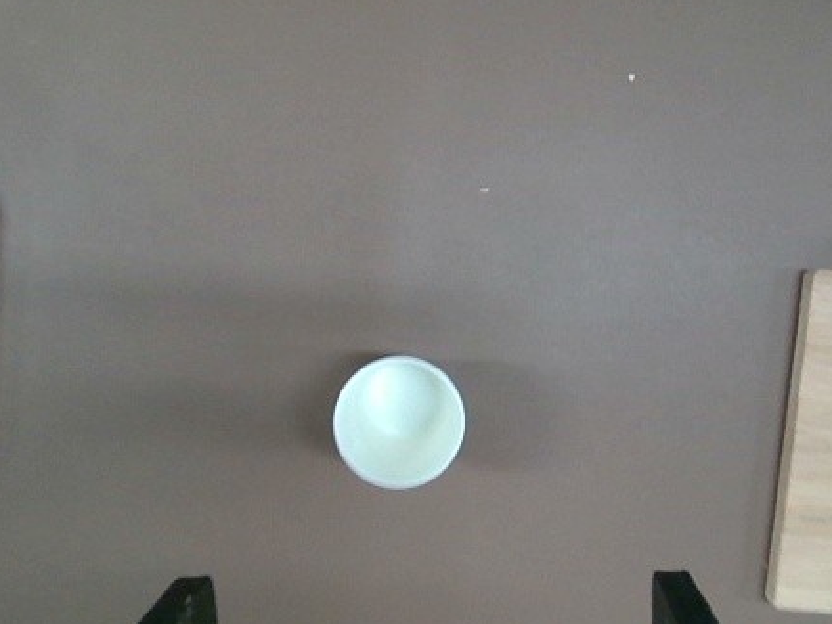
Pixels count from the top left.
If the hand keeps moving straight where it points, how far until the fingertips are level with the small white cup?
269 mm
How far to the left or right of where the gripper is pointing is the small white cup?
Left 36 mm
